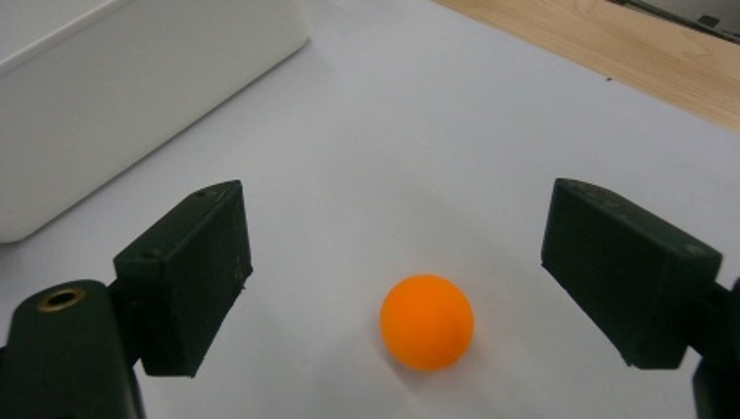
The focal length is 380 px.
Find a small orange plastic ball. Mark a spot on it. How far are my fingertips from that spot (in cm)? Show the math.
Where the fingertips would meet: pixel (399, 231), depth ~ 11.2 cm
Small orange plastic ball: pixel (428, 322), depth ~ 15.5 cm
Ahead = object depth - fingertip depth = 15.5 - 11.2 = 4.3 cm
Right of the fingertips ~ 1.5 cm
Down from the fingertips ~ 3.9 cm
Distance = sqrt(ahead**2 + right**2 + down**2) = sqrt(4.3**2 + 1.5**2 + 3.9**2) = 6.0 cm
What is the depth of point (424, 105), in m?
0.258
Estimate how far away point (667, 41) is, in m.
0.285
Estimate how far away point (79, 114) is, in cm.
22.4
